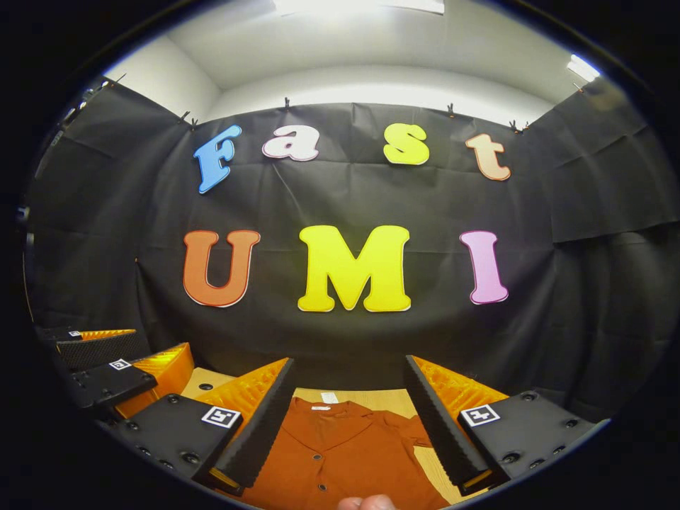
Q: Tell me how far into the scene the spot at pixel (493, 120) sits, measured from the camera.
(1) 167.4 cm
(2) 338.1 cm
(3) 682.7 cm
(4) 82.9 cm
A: 4
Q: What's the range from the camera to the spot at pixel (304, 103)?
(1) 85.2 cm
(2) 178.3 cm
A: 1
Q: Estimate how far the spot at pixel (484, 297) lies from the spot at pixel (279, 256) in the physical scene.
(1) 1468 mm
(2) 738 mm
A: 2
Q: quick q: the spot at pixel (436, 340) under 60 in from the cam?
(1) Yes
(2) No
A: 1
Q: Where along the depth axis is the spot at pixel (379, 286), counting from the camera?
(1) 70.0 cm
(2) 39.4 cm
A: 1
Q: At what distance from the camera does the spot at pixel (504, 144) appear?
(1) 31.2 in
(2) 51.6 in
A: 1
